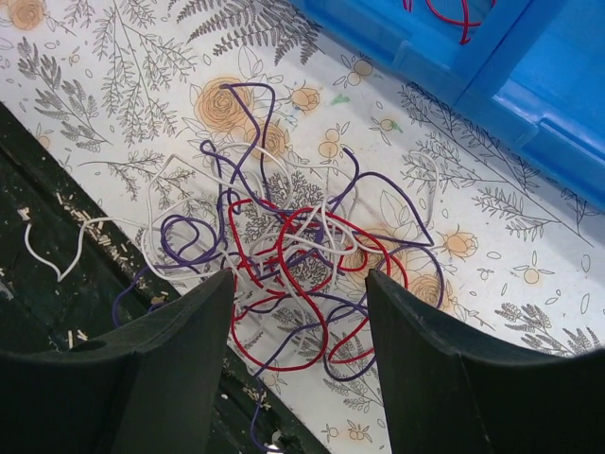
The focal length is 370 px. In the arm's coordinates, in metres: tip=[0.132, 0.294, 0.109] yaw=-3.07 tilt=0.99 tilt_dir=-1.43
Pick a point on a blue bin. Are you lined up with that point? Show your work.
Blue bin: at (520, 84)
Spot straight below the gripper: (317, 276)
Offset right in the picture ≈ 0.108 m
Offset up in the picture ≈ 0.097 m
Picture right, in the arm's axes = (cos(yaw), sin(yaw)) = (cos(-3.07), sin(-3.07)) = (-0.997, -0.072)
Picture up, in the arm's axes = (-sin(yaw), cos(yaw)) = (0.072, -0.997)
Move = offset right * picture right + offset up * picture up = 0.108 * (-0.997, -0.072) + 0.097 * (0.072, -0.997) = (-0.101, -0.104) m
Target = tip + move = (0.132, 0.294) + (-0.101, -0.104) = (0.031, 0.190) m
Distance to move = sqrt((-0.101)^2 + (-0.104)^2) = 0.145 m
Lined up (within 0.02 m)? 0.145 >= 0.02, so no
